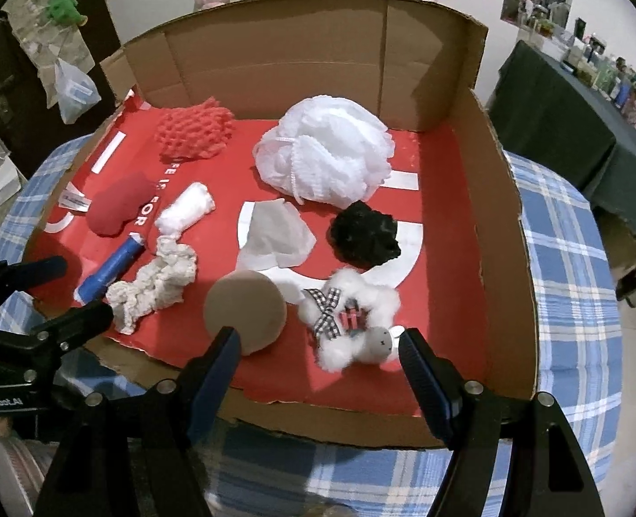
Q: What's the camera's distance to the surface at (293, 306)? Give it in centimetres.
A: The depth is 16.7 centimetres.
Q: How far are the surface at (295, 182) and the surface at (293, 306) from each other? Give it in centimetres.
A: They're about 8.0 centimetres apart.
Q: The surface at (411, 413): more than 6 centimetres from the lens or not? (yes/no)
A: Yes
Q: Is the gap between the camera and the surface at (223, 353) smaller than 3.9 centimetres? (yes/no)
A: No
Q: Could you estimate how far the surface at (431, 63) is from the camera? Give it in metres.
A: Its depth is about 0.174 metres.
